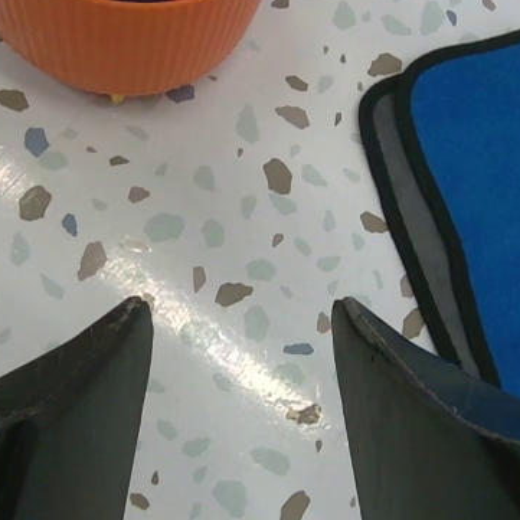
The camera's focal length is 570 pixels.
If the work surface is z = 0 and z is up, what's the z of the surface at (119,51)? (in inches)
It's 2.7 inches up.
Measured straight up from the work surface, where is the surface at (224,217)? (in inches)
It's 0.0 inches up.
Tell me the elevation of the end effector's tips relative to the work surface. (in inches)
The drop is 5.8 inches.
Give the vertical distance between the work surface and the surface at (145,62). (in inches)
It's 2.4 inches up.
